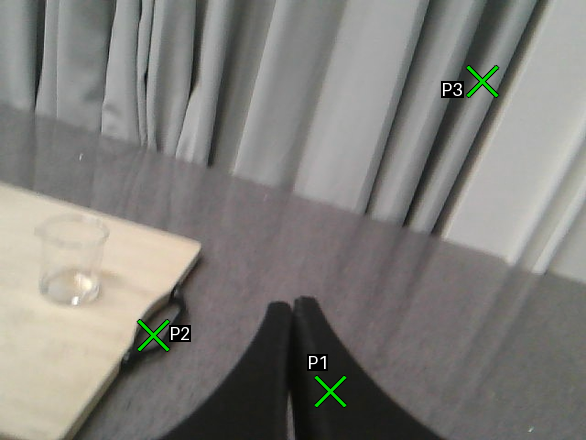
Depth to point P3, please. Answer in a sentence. Point P3 is at a depth of 70.9 centimeters.
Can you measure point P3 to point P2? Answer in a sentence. A straight line from point P3 to point P2 would be 61.0 centimeters long.
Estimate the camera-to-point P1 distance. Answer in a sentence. Seen from the camera, point P1 lies at a depth of 7.4 centimeters.
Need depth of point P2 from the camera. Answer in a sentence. The camera sees point P2 at a depth of 37.9 centimeters.
